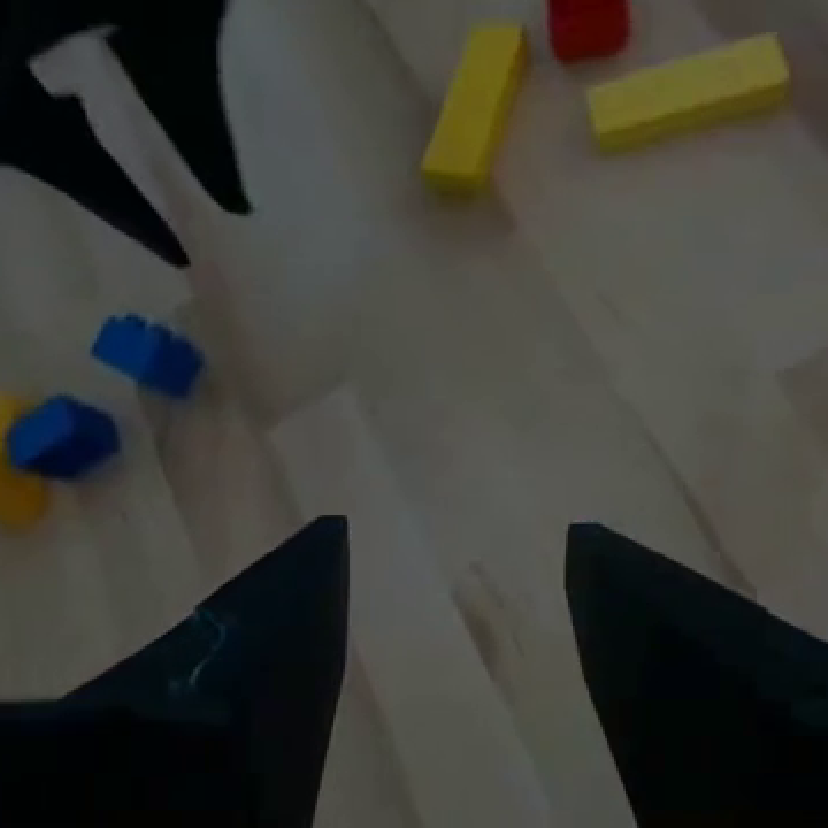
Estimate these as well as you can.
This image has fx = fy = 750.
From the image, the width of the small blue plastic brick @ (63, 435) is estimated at 4.0 cm.
